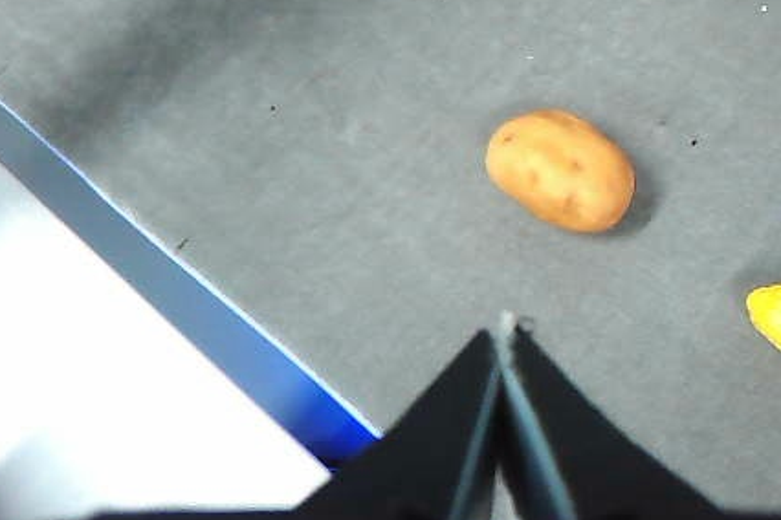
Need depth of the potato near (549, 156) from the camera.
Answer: ~464 millimetres
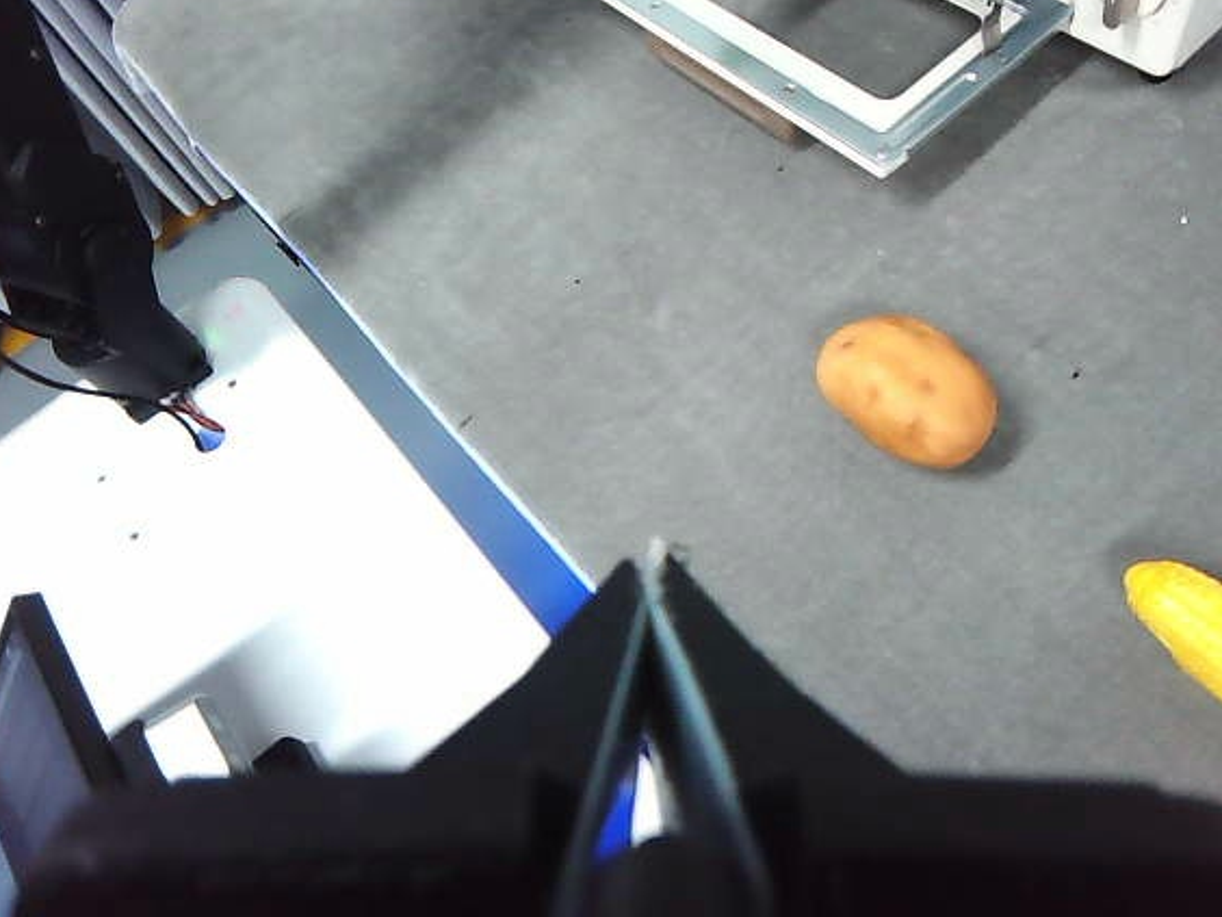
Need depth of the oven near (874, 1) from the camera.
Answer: ~662 millimetres
